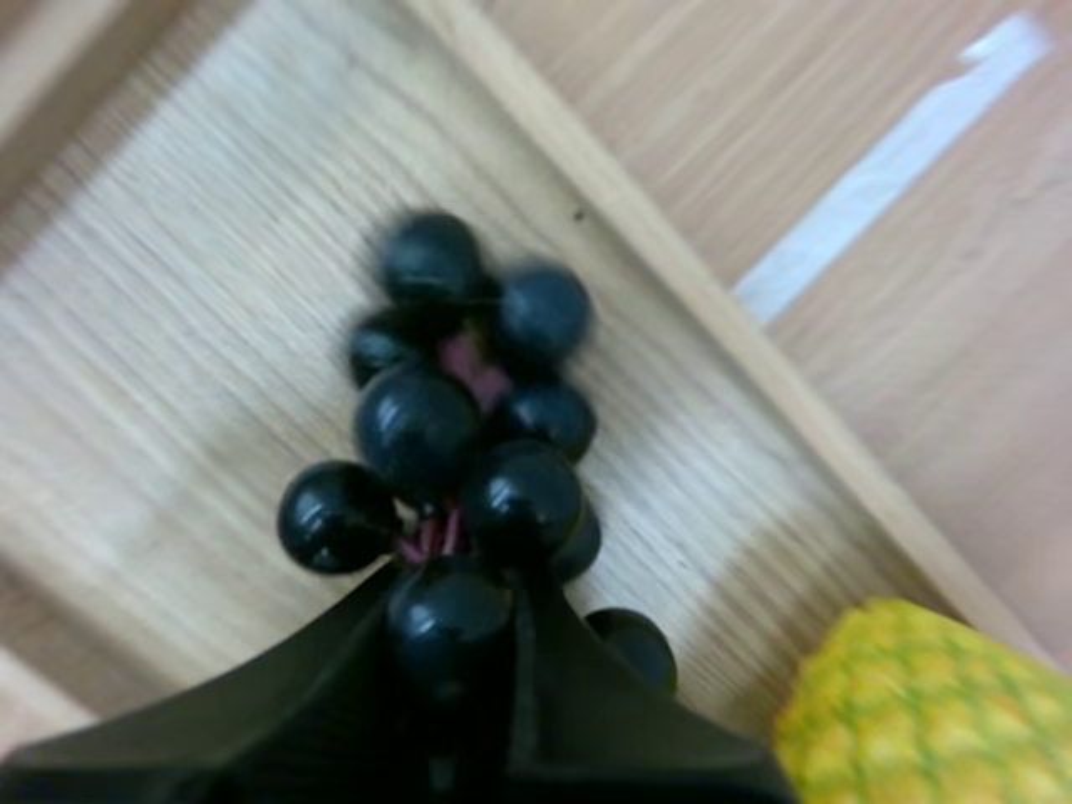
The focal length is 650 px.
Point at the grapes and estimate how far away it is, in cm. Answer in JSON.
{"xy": [461, 451], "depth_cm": 10.5}
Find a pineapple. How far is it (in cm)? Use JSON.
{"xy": [912, 712], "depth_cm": 11.8}
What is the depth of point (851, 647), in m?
0.144
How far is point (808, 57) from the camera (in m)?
0.139
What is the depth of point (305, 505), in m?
0.106
